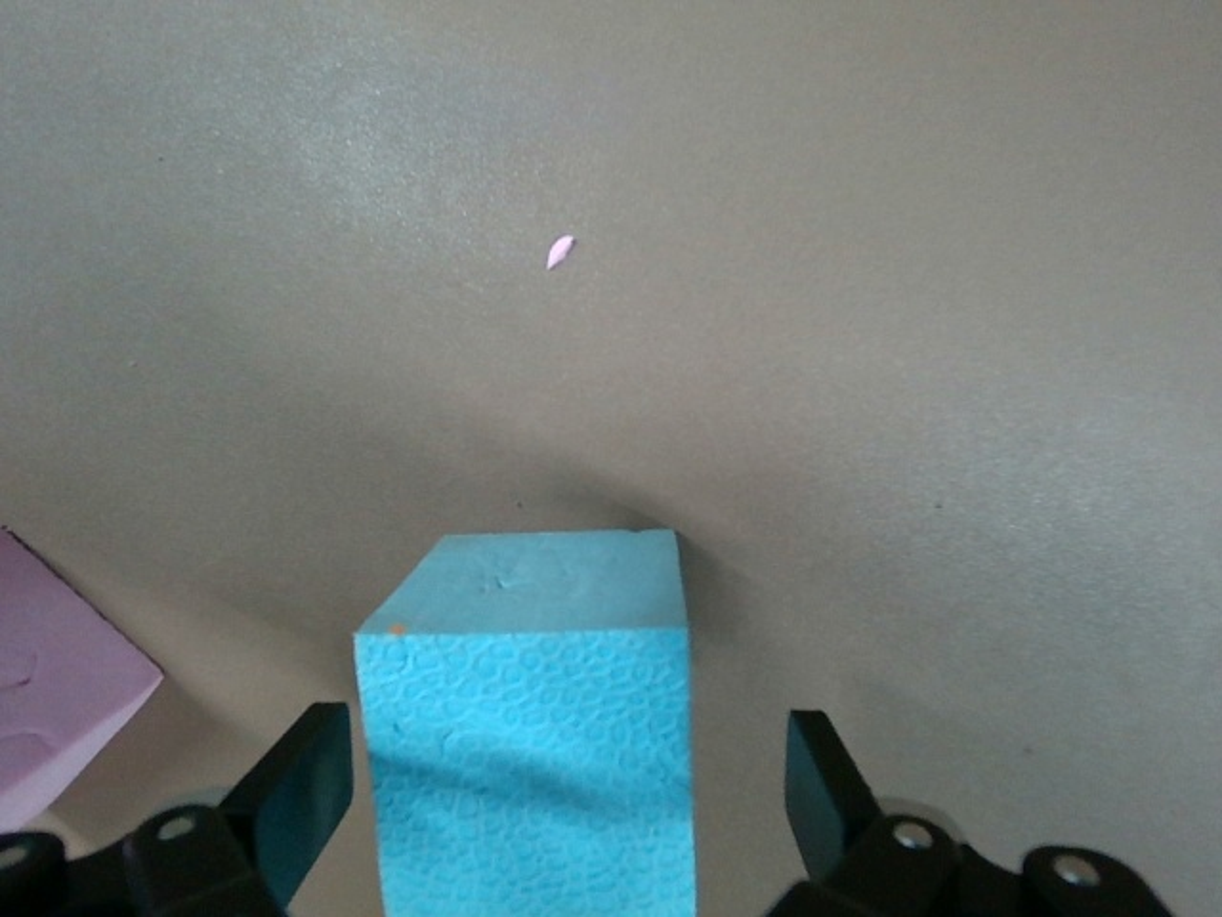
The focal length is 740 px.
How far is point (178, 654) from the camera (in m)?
0.20
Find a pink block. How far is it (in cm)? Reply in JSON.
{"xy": [73, 679], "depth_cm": 18.0}
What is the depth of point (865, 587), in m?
0.19
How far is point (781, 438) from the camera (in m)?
0.18
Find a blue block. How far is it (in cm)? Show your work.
Location: (524, 663)
Endpoints: (366, 732), (688, 722)
Span in pixels = √((688 − 366)² + (732 − 722)²) = 322 px
Actual span ≈ 5.7 cm
Distance from the camera = focal length × actual span / span in pixels = 740 × 5.7 / 322 = 13.1 cm
